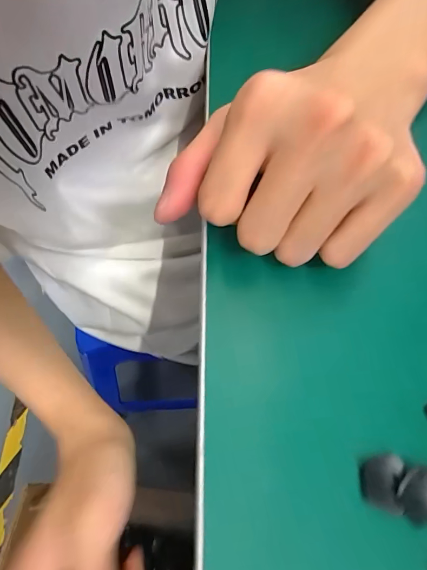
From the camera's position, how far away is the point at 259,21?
0.32m

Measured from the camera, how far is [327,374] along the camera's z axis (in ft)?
0.52

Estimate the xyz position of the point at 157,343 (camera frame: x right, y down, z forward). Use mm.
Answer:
(-61, 62, 379)

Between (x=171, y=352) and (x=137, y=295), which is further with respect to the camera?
(x=171, y=352)

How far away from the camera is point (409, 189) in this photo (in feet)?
0.46

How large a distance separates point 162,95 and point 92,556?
0.29 meters

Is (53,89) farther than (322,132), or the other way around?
(53,89)

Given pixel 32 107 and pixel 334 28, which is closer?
pixel 32 107

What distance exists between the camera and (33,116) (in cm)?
22.3

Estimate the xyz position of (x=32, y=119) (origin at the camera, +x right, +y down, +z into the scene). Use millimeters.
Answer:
(-114, -103, 225)

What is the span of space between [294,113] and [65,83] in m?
0.15

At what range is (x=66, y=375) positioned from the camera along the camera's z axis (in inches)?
9.38

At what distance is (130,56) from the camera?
0.22 m

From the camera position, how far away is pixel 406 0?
20.0cm

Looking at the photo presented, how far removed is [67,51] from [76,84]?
0.02 meters

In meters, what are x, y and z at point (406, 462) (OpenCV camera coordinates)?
(0.069, 0.065, 0.137)

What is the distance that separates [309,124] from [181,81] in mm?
182

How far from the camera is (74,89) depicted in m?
0.22

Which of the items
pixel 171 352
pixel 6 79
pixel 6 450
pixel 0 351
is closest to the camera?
pixel 6 79

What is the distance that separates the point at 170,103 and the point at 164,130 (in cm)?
2.6

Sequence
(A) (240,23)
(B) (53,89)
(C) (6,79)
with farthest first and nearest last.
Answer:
(A) (240,23)
(B) (53,89)
(C) (6,79)

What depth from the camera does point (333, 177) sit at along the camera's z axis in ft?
0.45

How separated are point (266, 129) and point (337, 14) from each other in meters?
0.22
